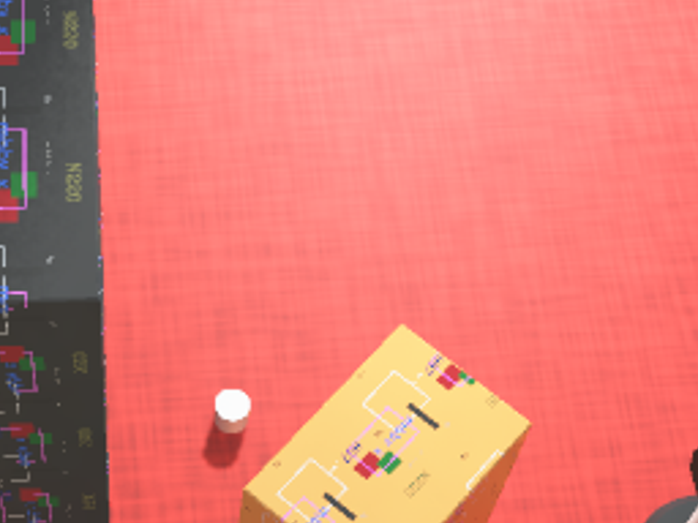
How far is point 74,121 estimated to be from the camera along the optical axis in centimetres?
58.9

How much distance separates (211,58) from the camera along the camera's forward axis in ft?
3.136

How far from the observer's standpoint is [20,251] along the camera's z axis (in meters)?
0.564

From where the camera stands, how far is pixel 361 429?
0.699m

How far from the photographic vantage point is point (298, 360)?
2.866 feet
